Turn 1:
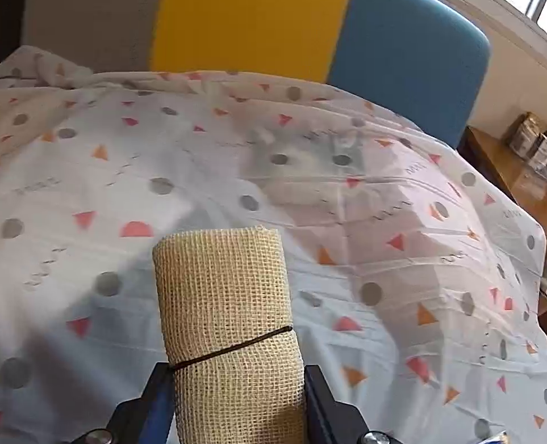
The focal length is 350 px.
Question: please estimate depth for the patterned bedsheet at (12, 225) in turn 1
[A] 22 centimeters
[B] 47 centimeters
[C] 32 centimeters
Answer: C

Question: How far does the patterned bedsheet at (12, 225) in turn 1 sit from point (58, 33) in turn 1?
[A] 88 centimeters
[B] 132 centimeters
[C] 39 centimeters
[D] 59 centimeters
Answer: D

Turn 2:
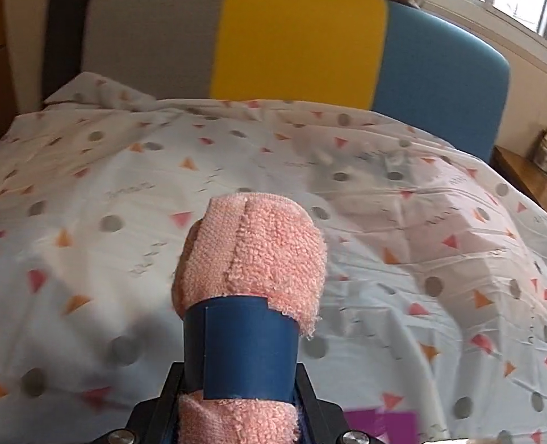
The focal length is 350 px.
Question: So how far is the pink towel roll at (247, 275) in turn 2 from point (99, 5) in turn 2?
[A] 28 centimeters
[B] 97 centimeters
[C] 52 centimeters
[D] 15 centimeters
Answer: B

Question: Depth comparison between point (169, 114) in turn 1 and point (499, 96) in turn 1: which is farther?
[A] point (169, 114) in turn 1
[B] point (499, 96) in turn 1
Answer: B

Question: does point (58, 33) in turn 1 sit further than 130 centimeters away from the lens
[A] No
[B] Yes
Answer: A

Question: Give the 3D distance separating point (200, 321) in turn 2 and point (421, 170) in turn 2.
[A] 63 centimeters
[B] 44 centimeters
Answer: A

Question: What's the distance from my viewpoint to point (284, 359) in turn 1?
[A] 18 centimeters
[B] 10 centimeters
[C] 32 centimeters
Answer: B

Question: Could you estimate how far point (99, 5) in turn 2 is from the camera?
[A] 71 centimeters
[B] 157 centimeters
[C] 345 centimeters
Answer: A

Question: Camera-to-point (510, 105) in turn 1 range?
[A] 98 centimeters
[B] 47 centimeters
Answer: A

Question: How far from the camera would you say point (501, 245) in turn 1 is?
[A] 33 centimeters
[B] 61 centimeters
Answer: B

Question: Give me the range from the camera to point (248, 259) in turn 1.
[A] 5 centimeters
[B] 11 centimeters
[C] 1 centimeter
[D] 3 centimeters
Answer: B

